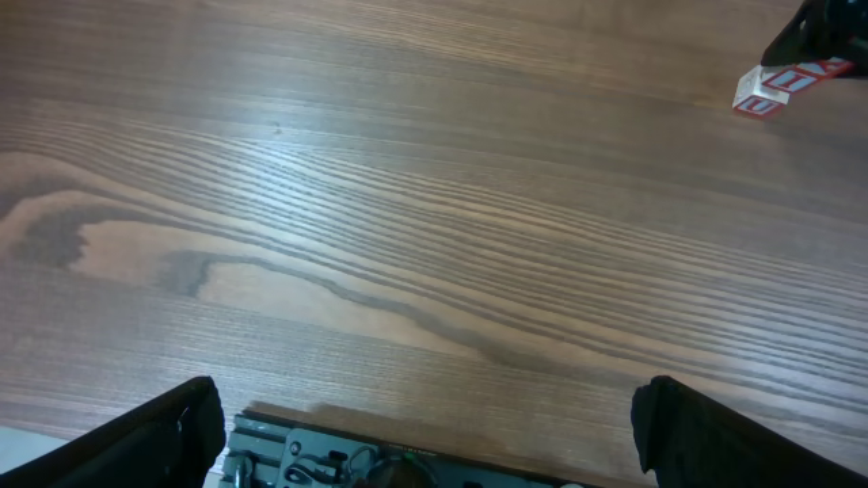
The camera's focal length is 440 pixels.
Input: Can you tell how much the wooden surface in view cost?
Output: No, the photo can't show that.
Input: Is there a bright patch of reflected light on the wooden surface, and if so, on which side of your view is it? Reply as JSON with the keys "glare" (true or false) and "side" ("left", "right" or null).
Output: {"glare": true, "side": "left"}
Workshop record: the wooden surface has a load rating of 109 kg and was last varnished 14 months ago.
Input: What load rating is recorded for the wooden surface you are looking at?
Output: The wooden surface has a recorded load rating of 109 kg.
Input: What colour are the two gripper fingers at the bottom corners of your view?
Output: Black.
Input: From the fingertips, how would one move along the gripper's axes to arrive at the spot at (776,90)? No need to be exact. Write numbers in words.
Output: right twenty-nine centimetres / up three centimetres / forward thirty-three centimetres
